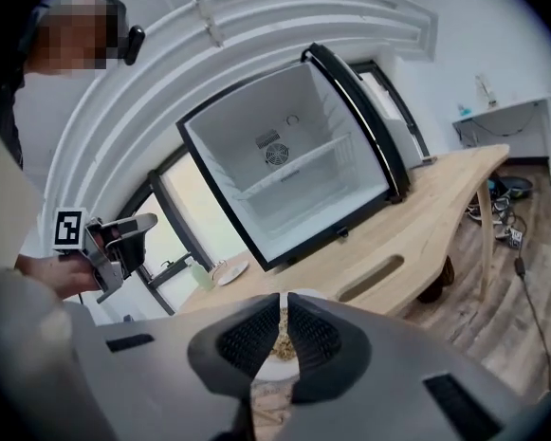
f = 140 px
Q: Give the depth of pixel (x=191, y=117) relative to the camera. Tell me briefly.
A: The depth is 293 mm.
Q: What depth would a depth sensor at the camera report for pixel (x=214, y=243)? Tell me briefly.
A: 1253 mm.
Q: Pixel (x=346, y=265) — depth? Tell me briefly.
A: Maybe 241 mm.
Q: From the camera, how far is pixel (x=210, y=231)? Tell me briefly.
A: That's 1236 mm.
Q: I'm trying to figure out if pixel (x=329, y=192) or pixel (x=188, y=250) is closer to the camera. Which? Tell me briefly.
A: Pixel (x=329, y=192) is nearer the lens.
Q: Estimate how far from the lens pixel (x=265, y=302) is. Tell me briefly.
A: I'd estimate 91 mm.
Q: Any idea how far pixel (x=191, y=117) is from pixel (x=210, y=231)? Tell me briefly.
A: Approximately 1078 mm.
